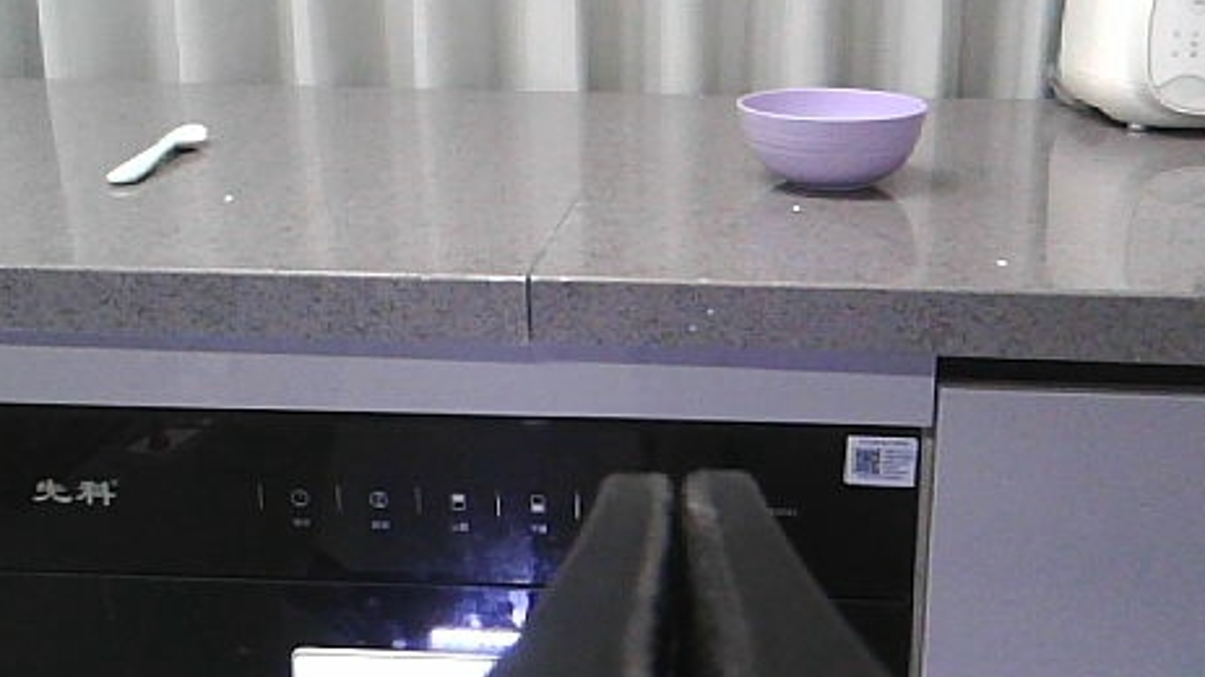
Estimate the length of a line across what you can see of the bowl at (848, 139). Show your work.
True size ≈ 11.5 cm
Endpoints: (748, 139), (917, 139)
Size in the image = 917 − 748 = 169 px
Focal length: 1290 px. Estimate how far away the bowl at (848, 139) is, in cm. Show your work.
Depth = focal length × true size / size in the image = 1290 × 11.5 / 169 = 87.8 cm
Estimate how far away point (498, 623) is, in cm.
79.3
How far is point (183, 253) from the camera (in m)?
0.756
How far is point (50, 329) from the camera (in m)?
0.736
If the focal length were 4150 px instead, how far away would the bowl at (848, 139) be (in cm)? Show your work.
Depth = focal length × true size / size in the image = 4150 × 11.5 / 169 = 282.4 cm
